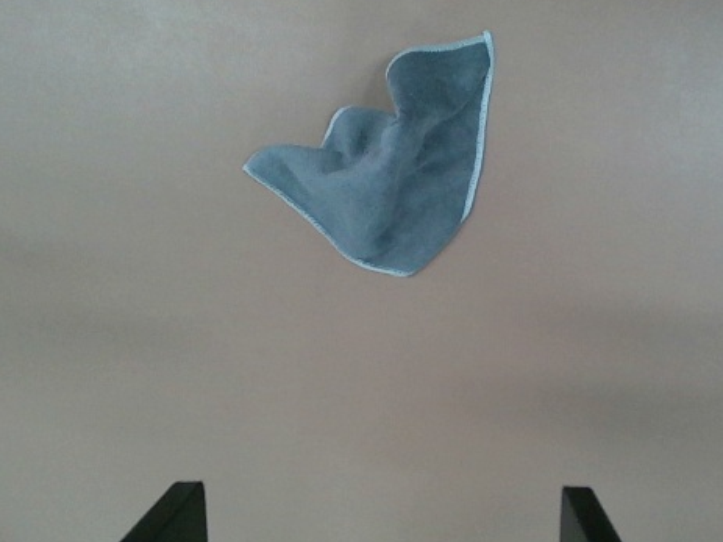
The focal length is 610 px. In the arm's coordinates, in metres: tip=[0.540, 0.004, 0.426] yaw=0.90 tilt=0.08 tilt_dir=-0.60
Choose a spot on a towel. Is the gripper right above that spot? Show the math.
Towel: at (388, 186)
Where the gripper would land: (410, 252)
Error right in the picture ≈ -0.019 m
Error up in the picture ≈ 0.066 m
Picture right, in the arm's axes = (cos(yaw), sin(yaw)) = (cos(0.90), sin(0.90)) = (0.622, 0.783)
Picture up, in the arm's axes = (-sin(yaw), cos(yaw)) = (-0.783, 0.622)
Move = error right * picture right + error up * picture up = -0.019 * (0.622, 0.783) + 0.066 * (-0.783, 0.622) = (-0.063, 0.026) m
Target = tip + move = (0.540, 0.004) + (-0.063, 0.026) = (0.477, 0.030) m
Distance to move = sqrt((-0.063)^2 + 0.026^2) = 0.068 m
Lined up (within 0.02 m)? 0.068 >= 0.02, so no
